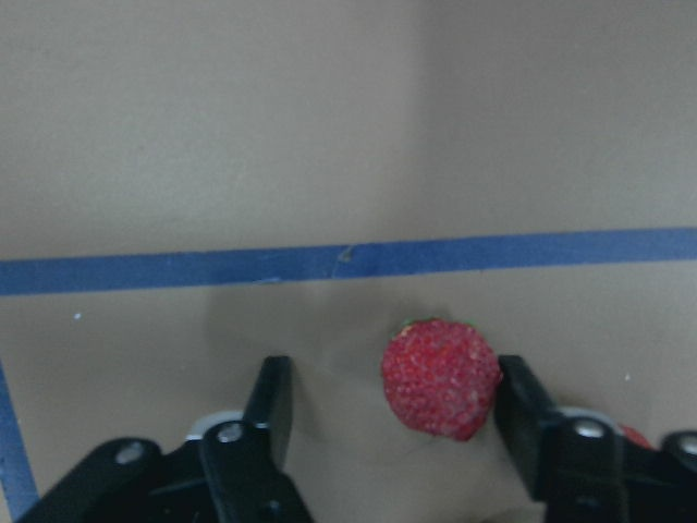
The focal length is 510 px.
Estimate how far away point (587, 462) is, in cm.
9.6
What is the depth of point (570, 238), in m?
0.14
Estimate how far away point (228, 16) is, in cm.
11.4
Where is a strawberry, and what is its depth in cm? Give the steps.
Position in the image: (441, 373)
Edges: (382, 363), (495, 389)
Apparent size = √((495 − 382)² + (389 − 363)²) = 116 px
Real size ≈ 2.9 cm
Distance = focal length × real size / apparent size = 510 × 2.9 / 116 = 12.8 cm
